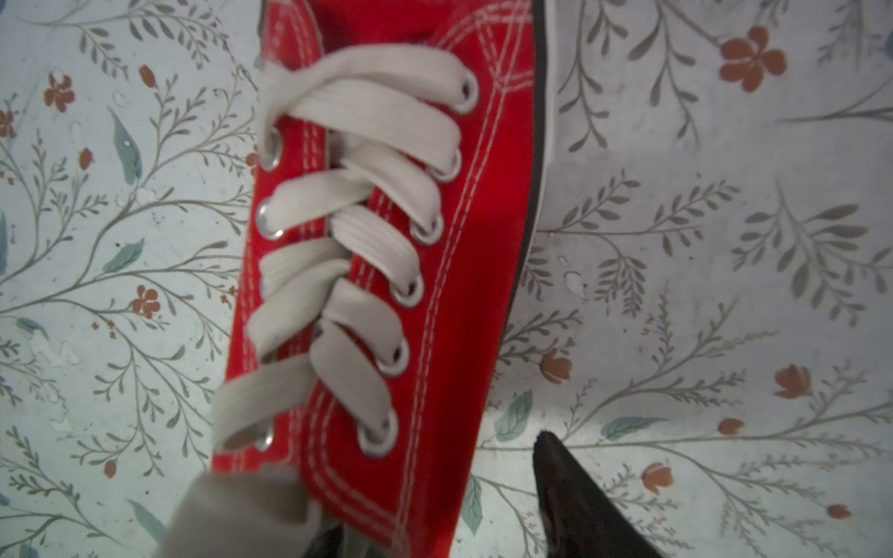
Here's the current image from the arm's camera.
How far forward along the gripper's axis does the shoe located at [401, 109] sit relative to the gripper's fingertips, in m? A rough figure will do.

0.02 meters

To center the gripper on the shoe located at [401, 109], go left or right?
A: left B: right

A: left

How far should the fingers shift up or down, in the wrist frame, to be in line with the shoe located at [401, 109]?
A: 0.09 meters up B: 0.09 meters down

A: 0.09 meters up

